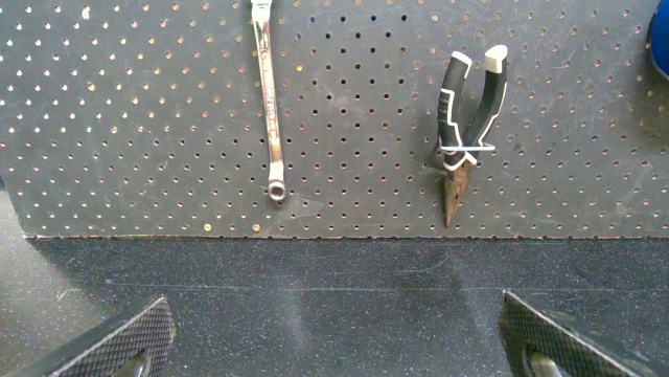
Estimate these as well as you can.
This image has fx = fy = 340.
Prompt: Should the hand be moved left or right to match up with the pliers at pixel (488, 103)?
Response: right

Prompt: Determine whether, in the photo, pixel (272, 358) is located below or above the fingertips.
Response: below

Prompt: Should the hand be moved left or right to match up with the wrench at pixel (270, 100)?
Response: left

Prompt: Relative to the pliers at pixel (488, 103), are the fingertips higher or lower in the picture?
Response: lower

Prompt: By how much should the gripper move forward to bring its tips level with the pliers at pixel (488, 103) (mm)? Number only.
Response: 222

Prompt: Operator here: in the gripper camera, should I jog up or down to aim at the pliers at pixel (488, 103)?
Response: up

